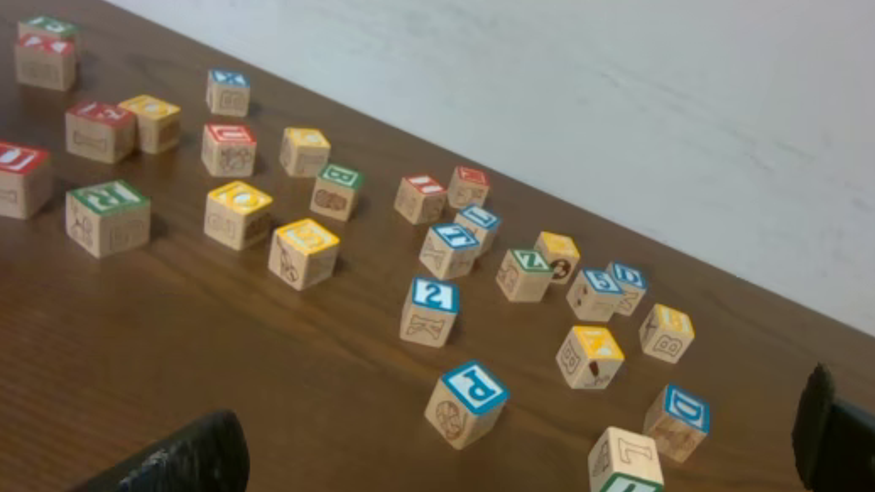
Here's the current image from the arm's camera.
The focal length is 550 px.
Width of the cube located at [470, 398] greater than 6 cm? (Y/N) N
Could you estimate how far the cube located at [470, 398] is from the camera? approx. 0.289 m
